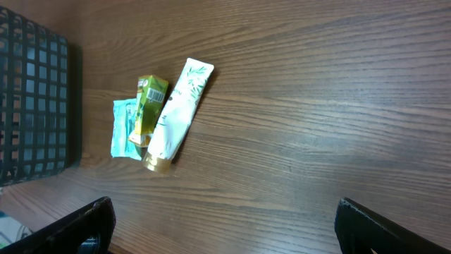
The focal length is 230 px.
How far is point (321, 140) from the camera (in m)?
0.33
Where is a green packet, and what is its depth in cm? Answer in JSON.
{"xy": [153, 85], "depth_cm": 42.0}
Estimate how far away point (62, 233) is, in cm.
6.6
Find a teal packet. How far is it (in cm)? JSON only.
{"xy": [124, 149], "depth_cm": 46.7}
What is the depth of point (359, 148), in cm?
30.6
